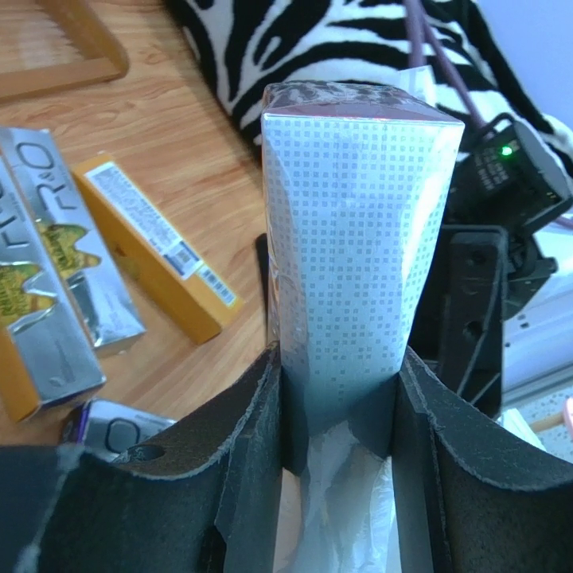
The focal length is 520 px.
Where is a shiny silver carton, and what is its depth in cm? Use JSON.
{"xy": [76, 245], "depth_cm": 38.7}
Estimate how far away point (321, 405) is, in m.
0.120
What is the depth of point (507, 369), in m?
0.928
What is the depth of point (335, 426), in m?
0.123
